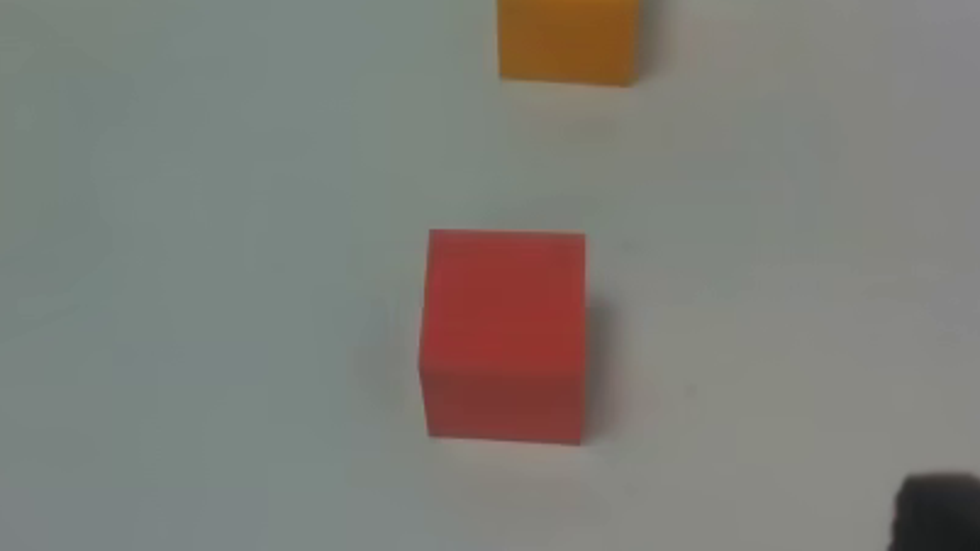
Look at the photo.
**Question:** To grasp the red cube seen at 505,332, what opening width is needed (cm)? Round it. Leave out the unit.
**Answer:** 4

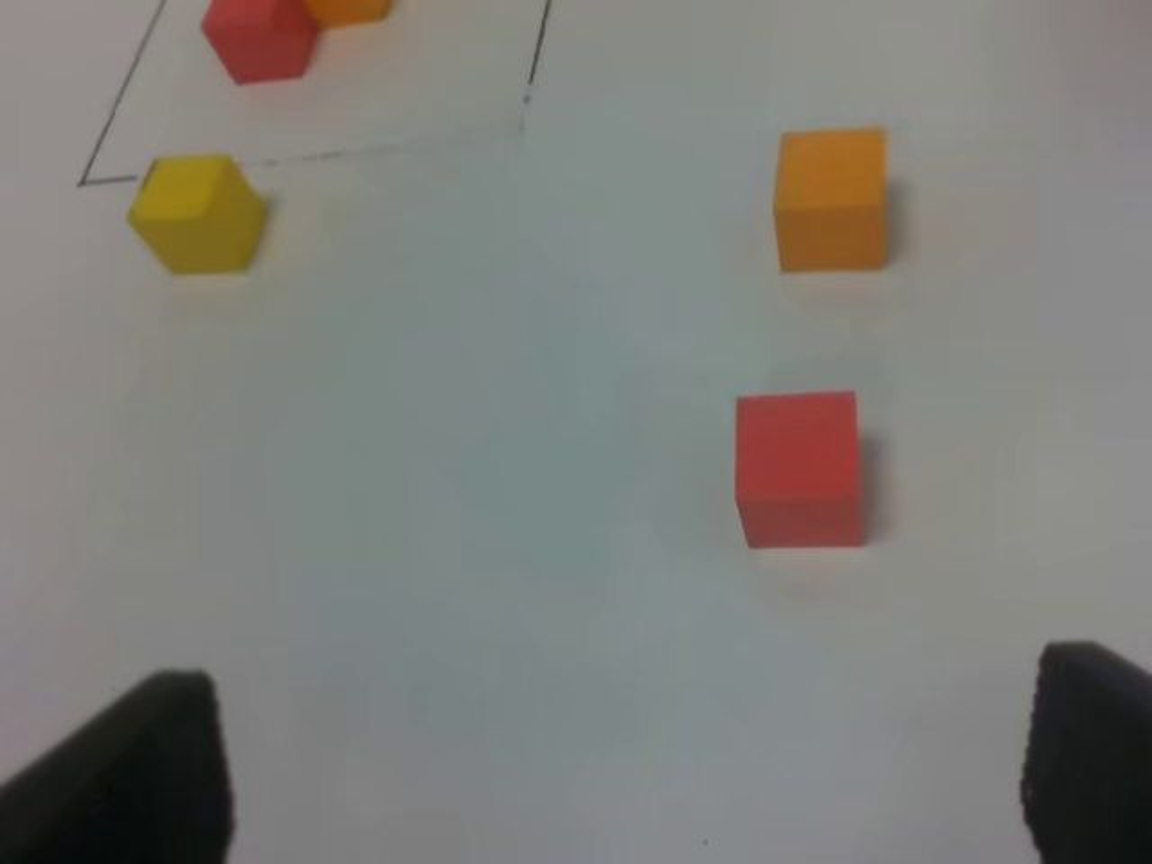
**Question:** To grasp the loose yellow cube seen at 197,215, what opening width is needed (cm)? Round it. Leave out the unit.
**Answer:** 6

